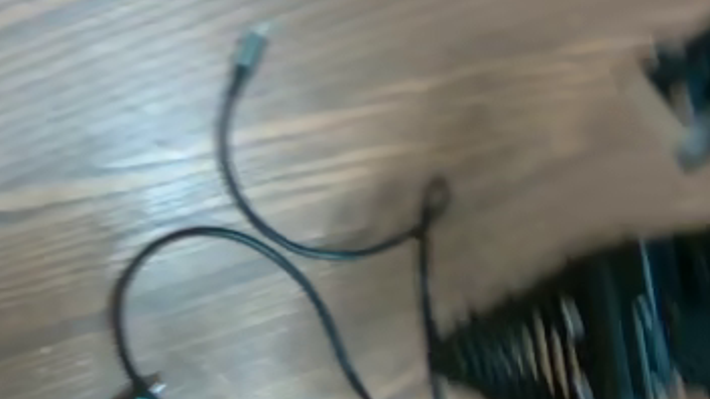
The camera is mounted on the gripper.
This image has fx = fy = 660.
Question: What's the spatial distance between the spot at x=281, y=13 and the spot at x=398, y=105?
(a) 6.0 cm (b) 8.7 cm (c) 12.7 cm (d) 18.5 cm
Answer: (b)

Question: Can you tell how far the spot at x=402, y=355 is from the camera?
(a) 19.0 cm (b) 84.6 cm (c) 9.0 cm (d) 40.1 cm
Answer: (d)

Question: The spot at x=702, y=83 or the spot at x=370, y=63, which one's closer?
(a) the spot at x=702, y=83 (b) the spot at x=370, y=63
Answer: (a)

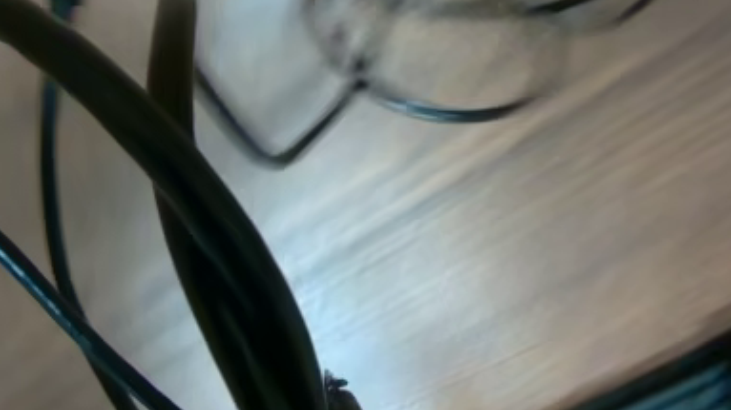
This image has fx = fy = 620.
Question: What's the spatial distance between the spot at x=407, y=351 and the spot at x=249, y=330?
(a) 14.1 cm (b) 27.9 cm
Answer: (b)

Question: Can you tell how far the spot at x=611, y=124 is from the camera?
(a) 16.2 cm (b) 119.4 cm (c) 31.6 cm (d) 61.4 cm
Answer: (c)

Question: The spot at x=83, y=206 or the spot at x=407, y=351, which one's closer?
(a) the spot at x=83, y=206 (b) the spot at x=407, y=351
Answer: (a)

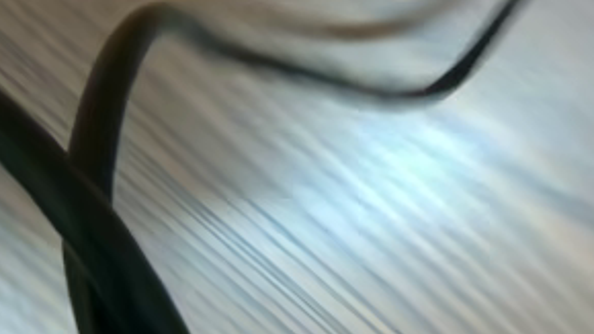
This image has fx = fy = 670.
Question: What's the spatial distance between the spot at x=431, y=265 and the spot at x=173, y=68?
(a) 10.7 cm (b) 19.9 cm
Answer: (a)

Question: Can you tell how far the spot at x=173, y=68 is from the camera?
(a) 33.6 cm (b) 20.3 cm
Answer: (b)

